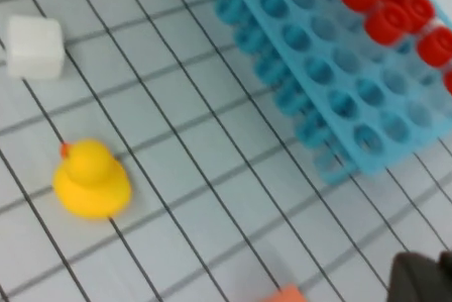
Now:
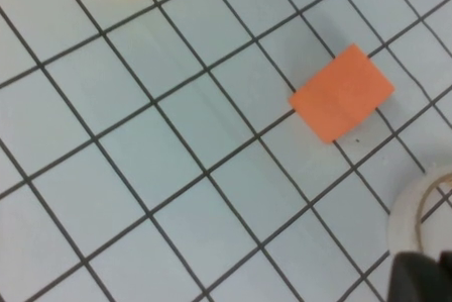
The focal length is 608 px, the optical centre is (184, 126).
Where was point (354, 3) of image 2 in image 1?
[298, 233]
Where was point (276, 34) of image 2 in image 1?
[226, 263]
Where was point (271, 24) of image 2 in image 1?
[222, 254]
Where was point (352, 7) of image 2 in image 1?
[296, 237]
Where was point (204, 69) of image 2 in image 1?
[157, 298]
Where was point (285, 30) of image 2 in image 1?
[234, 259]
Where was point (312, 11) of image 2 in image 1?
[259, 240]
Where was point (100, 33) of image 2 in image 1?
[64, 265]
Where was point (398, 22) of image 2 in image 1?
[336, 251]
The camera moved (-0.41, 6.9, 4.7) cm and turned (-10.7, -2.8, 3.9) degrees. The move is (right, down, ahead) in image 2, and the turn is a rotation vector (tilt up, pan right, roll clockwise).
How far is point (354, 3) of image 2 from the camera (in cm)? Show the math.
Match in image 1: (298, 233)
Lens distortion: small
With the camera's turn undone = (298, 233) rotated by (10.7, 2.8, -3.9) degrees = (330, 110)
Disparity in y = 110 - 3 = 107 px
Pixels from centre = 110 - 126 = -16 px
Depth = (focal length * move down - pixels from centre * move ahead) / disparity = (608 * 6.9 - (-16) * 4.7) / 107 = (4195.2 - (-75.2)) / 107 = 4270.4 / 107 = 39.9 cm
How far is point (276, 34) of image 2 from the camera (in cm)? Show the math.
Match in image 1: (226, 263)
Lens distortion: small
With the camera's turn undone = (226, 263) rotated by (10.7, 2.8, -3.9) degrees = (260, 144)
Disparity in y = 144 - 34 = 110 px
Pixels from centre = 144 - 126 = 18 px
Depth = (focal length * move down - pixels from centre * move ahead) / disparity = (608 * 6.9 - 18 * 4.7) / 110 = (4195.2 - 84.6) / 110 = 4110.6 / 110 = 37.4 cm
